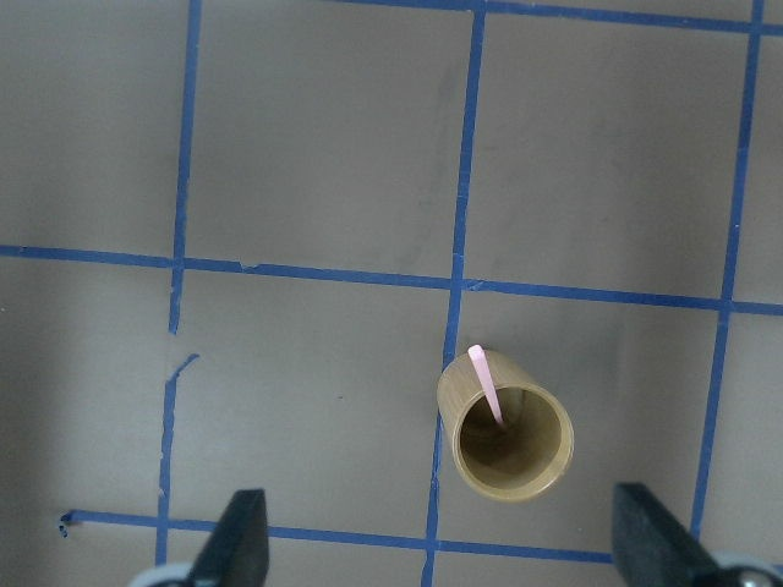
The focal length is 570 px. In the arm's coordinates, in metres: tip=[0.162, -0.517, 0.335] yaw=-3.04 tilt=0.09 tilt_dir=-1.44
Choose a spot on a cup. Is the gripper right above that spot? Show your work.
Cup: pixel (515, 461)
Going straight down, the gripper lands at: (410, 350)
Gap right in the image ≈ 0.076 m
Gap up in the image ≈ -0.076 m
Image right, in the arm's axes = (cos(yaw), sin(yaw)) = (cos(-3.04), sin(-3.04)) = (-0.995, -0.101)
Image up, in the arm's axes = (-sin(yaw), cos(yaw)) = (0.101, -0.995)
Move = gap right × image right + gap up × image up = 0.076 × (-0.995, -0.101) + (-0.076) × (0.101, -0.995) = (-0.083, 0.068) m
New position = tip + move = (0.162, -0.517) + (-0.083, 0.068) = (0.079, -0.449) m
Distance to move = √((-0.083)² + 0.068²) = 0.107 m
Lined up (within 0.02 m)? 0.107 ≥ 0.02, so no
